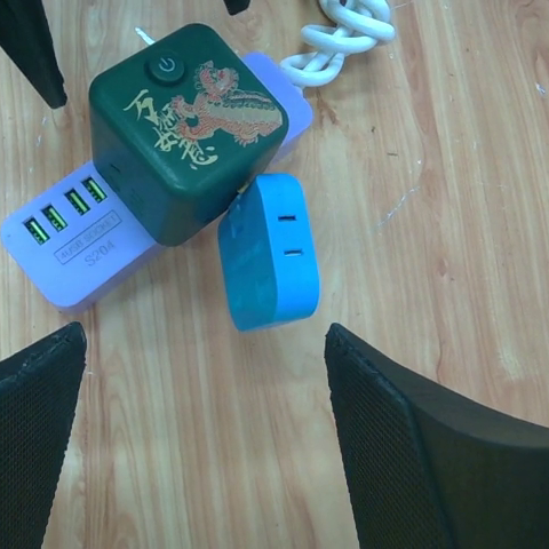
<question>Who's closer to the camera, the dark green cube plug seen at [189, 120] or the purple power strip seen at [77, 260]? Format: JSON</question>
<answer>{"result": "dark green cube plug"}</answer>
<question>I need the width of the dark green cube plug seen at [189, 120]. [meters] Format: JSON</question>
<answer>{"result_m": 0.071}</answer>
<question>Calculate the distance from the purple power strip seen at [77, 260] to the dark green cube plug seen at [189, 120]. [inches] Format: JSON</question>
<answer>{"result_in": 3.3}</answer>
